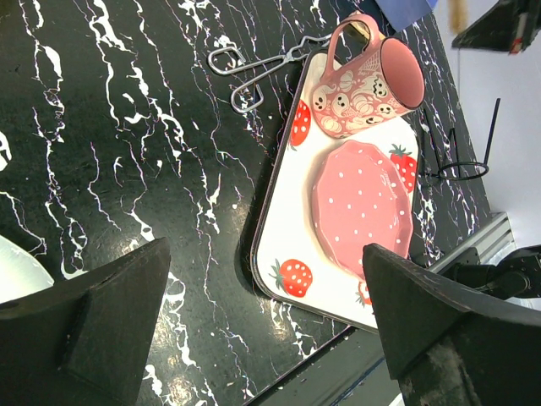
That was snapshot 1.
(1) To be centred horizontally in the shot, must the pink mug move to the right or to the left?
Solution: left
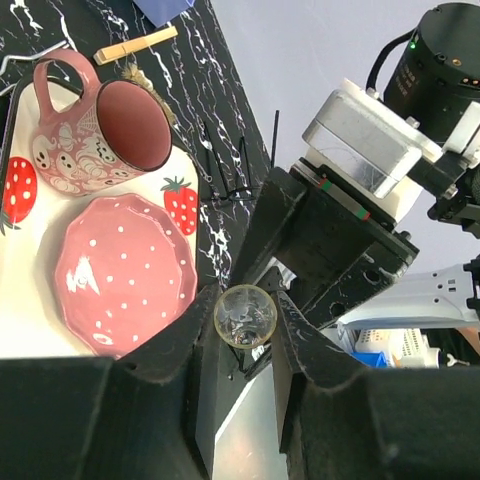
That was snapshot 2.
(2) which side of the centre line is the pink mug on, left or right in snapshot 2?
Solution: left
